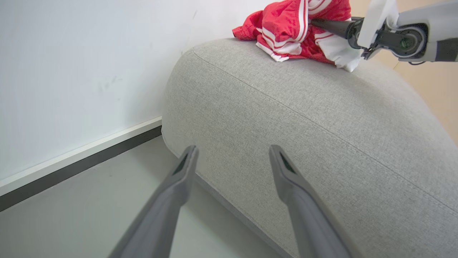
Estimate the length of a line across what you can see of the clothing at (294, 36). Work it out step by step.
Real size ≈ 18.6 cm
Edge pixels: (234, 36), (337, 36)
Apparent size = 337 − 234 = 103 px
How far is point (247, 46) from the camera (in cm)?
33.4
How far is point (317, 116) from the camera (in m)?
0.236
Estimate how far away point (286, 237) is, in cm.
29.7
